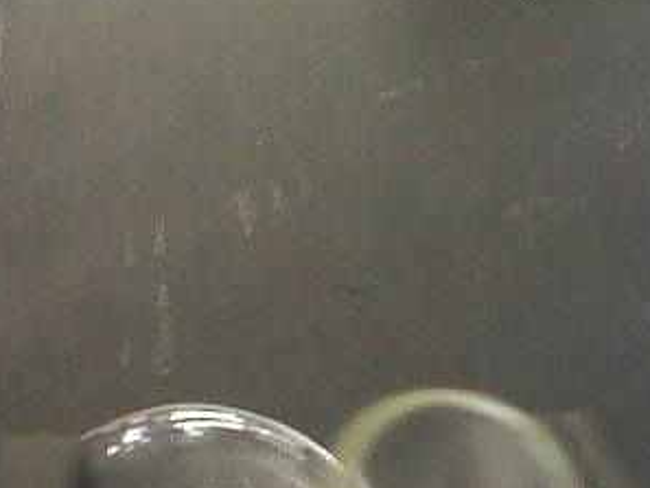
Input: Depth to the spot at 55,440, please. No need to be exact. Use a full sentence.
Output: The spot at 55,440 sits 10 cm from the camera.
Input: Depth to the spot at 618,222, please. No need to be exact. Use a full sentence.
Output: The spot at 618,222 sits 28 cm from the camera.
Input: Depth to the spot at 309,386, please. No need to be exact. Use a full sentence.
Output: The spot at 309,386 sits 28 cm from the camera.
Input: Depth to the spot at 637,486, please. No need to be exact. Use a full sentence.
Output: The spot at 637,486 sits 24 cm from the camera.
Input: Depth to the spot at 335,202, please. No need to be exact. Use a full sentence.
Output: The spot at 335,202 sits 32 cm from the camera.
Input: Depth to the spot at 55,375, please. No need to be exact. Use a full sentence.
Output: The spot at 55,375 sits 32 cm from the camera.
